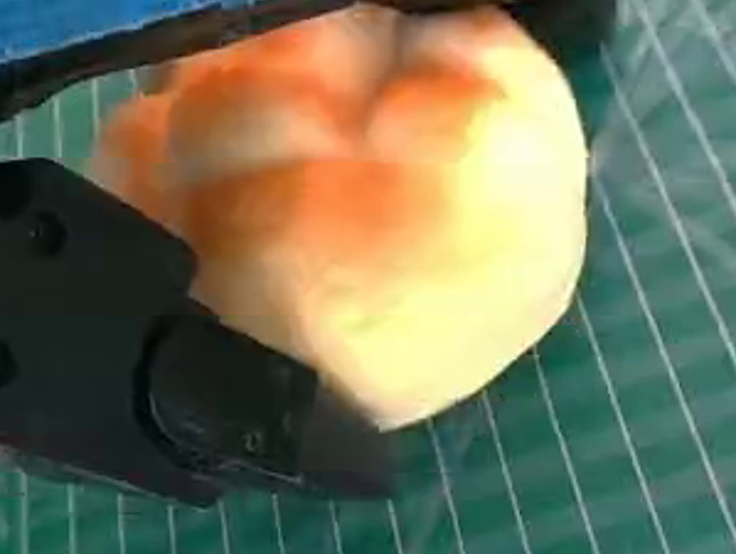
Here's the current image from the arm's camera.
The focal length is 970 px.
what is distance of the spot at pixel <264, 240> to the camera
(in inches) About 4.6 in.
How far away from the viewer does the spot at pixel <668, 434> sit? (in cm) About 13.9 cm.
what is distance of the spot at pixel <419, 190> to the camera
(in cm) About 11.9 cm.
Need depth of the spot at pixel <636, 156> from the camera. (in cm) About 16.0 cm.
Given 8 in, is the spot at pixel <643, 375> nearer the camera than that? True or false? True.
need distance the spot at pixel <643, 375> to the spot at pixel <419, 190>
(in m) About 0.050 m.
